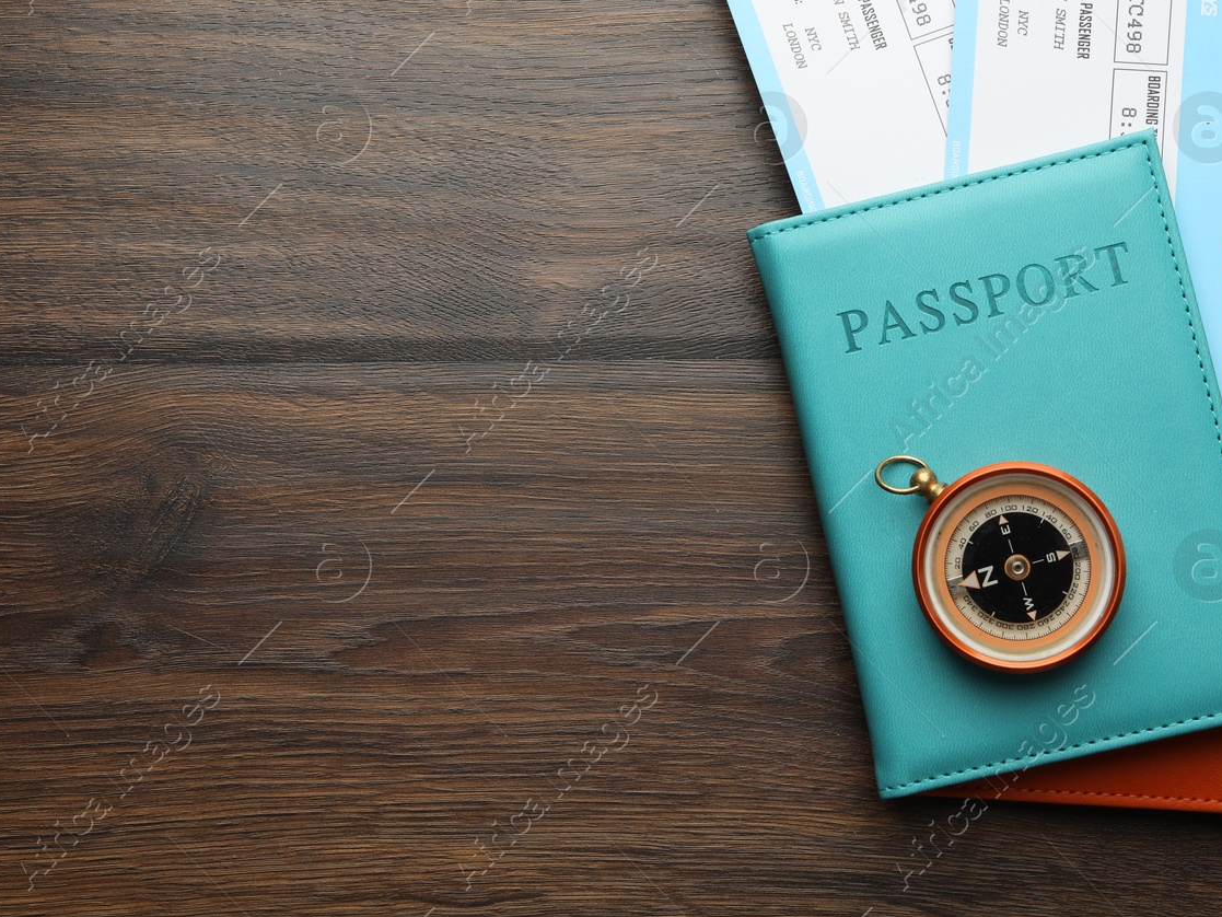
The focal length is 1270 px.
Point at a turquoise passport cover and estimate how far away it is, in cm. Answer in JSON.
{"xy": [1043, 387], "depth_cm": 29.5}
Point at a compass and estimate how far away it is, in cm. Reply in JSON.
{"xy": [1014, 563], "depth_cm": 28.6}
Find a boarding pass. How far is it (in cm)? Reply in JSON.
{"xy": [1110, 37], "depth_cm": 30.7}
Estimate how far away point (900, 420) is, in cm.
29.8
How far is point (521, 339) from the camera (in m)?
0.31
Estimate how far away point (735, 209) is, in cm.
31.4
